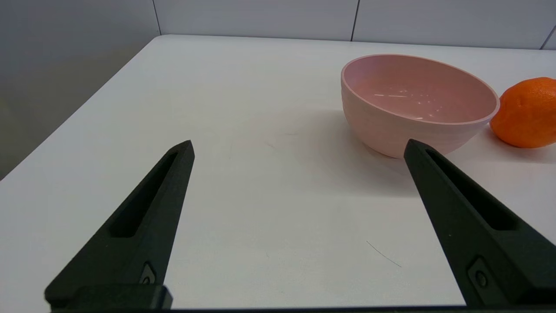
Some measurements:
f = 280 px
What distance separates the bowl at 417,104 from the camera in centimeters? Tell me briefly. Depth: 33.5 centimeters.
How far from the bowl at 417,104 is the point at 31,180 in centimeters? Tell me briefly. ~41.4 centimeters
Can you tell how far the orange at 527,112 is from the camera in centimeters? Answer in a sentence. The camera is 28.9 centimeters from the orange at 527,112.
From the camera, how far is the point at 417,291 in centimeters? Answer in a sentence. I'd say 19.6 centimeters.
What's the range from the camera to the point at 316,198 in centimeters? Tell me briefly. 25.8 centimeters or so.
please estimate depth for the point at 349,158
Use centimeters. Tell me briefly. Looks like 30.3 centimeters.
